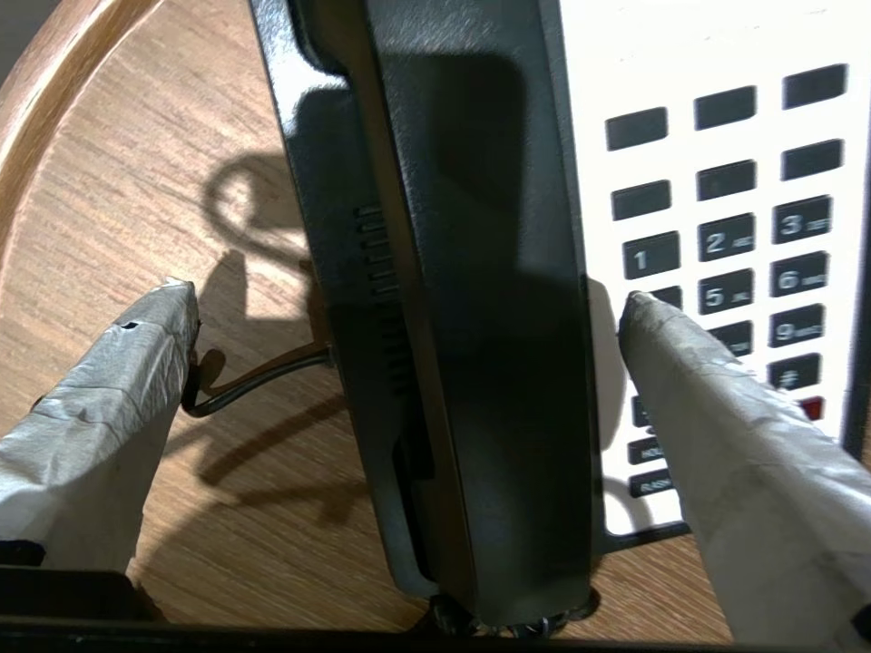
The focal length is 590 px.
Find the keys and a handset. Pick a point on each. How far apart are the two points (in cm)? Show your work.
Keys: pixel (733, 235), depth: about 13.1 cm
Handset: pixel (490, 317), depth: about 12.3 cm
Difference in the image plane: about 5.9 cm
Depth difference = 13.1 - 12.3 = 0.8 cm
Distance = sqrt(difference in the image plane^2 + depth difference^2) = sqrt(5.9^2 + 0.8^2) = 6.0 cm
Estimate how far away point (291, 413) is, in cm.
20.5
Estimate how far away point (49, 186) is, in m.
0.184
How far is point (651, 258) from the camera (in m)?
0.133
